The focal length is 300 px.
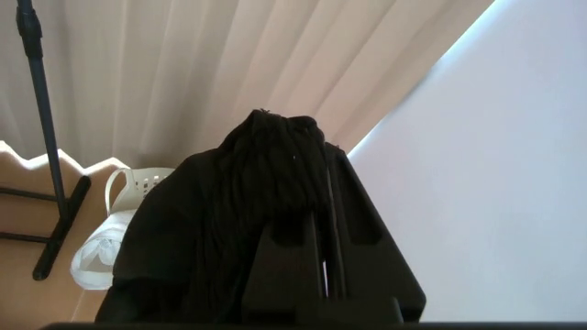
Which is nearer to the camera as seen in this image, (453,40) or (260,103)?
(453,40)

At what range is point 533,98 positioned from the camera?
0.68 m

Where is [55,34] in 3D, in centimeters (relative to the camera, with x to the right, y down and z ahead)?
(-68.2, -37.8, 85.3)

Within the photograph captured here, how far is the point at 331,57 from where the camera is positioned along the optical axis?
93.0cm

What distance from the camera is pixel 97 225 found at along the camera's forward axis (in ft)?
3.81

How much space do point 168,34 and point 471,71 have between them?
0.86m

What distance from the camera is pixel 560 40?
25.88 inches

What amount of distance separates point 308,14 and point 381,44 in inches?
9.59

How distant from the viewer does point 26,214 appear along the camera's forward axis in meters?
1.08

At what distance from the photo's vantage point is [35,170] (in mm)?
1177

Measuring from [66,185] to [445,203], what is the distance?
1.38m

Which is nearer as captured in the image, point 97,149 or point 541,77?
point 541,77

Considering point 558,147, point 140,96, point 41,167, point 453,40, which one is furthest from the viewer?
point 41,167

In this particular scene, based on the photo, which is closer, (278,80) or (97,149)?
(278,80)

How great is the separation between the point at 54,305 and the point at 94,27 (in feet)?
2.90

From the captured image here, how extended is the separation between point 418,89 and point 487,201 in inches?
17.58

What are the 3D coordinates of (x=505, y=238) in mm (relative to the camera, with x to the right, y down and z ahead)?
(479, 165, 668)

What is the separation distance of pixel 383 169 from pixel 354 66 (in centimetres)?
37.5

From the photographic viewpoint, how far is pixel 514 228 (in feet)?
2.16

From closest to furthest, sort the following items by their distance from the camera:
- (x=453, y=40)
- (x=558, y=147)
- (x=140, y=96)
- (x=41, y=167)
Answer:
(x=558, y=147), (x=453, y=40), (x=140, y=96), (x=41, y=167)

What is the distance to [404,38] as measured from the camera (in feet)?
2.94

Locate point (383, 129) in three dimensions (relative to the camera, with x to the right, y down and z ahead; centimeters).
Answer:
(34.4, -13.5, 112.9)

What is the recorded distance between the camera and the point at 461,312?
0.71 meters
